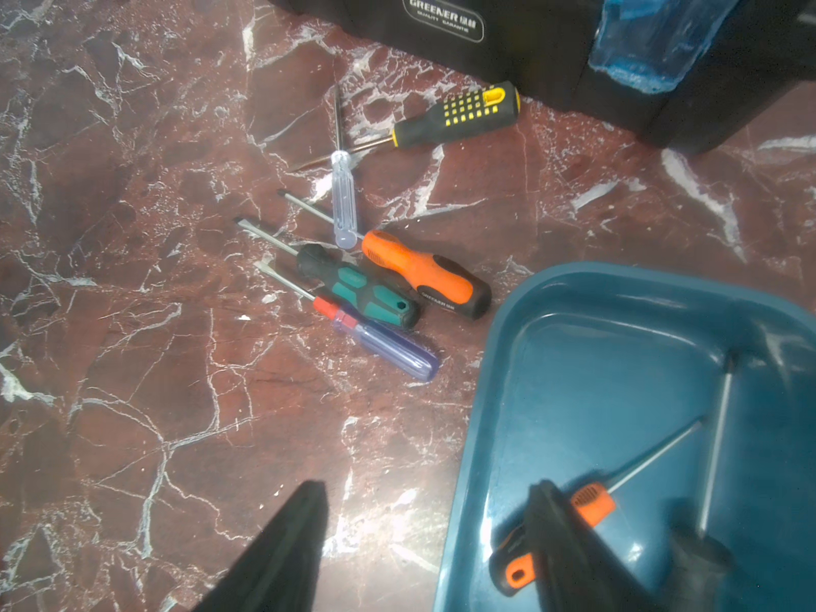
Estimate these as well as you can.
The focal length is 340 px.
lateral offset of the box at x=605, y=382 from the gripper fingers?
right 11.7 cm
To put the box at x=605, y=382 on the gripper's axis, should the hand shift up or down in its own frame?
down
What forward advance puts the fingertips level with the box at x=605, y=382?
about 11.7 cm
